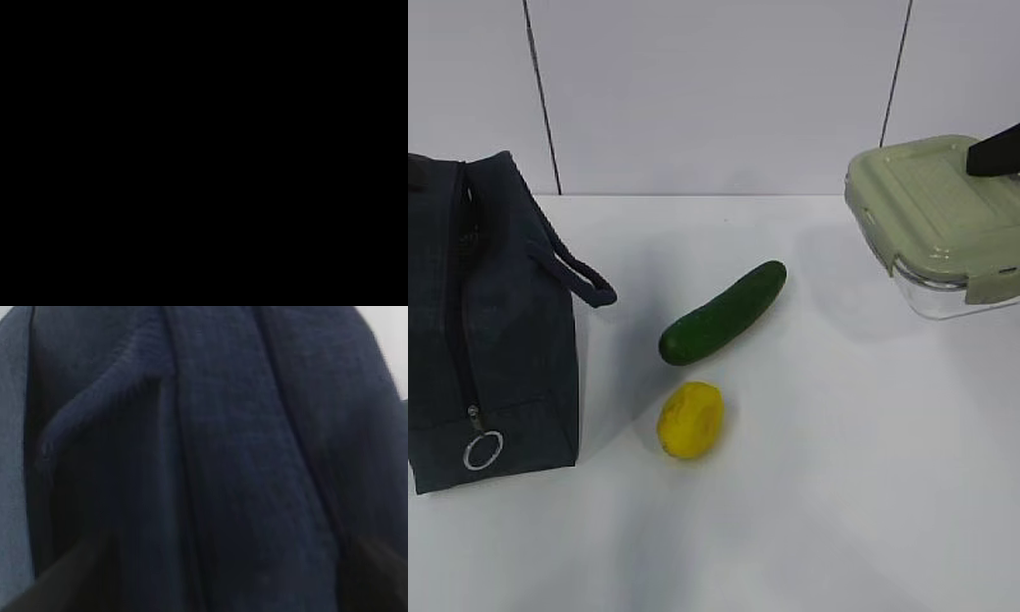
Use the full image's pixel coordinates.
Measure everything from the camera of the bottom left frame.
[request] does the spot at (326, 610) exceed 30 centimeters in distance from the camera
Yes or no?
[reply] No.
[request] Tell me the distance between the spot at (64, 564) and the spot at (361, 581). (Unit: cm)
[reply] 5.8
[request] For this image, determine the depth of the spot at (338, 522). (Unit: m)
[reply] 0.115
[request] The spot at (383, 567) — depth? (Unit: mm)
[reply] 96
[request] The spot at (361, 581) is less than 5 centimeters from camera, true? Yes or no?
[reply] No.
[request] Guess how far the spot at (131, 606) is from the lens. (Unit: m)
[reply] 0.117
